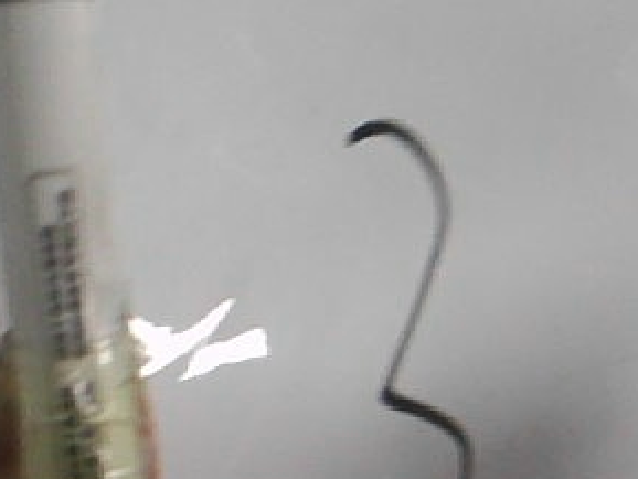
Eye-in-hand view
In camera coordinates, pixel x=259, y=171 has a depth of 8 in.
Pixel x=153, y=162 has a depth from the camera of 7 in.
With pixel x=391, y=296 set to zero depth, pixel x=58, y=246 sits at -3 in.
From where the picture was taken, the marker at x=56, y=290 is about 5 in away.
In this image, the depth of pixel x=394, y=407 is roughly 9 in.
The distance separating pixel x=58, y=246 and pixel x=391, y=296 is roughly 4 in.
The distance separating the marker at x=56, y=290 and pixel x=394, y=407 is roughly 4 in.
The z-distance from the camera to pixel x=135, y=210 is 7 in.
